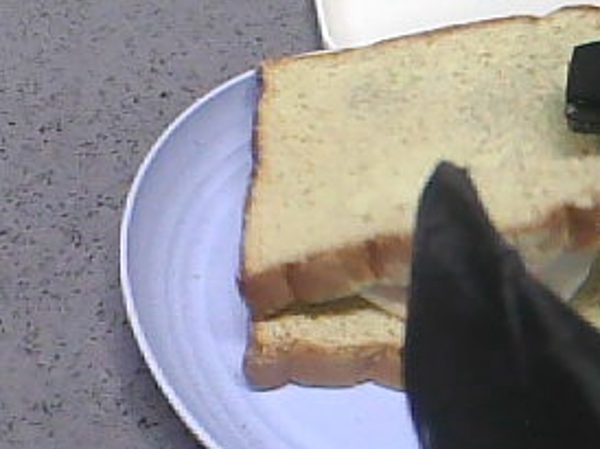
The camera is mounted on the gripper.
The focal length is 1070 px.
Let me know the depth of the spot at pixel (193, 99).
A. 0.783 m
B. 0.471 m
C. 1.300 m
B
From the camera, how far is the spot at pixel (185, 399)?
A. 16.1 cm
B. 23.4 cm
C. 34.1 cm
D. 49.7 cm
C
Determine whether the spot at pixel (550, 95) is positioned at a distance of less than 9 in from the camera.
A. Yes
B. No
B
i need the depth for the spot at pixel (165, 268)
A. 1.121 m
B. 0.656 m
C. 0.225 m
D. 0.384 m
D
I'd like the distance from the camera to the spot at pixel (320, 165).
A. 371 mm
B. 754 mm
A
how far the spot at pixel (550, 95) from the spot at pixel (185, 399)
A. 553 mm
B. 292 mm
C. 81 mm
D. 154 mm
D
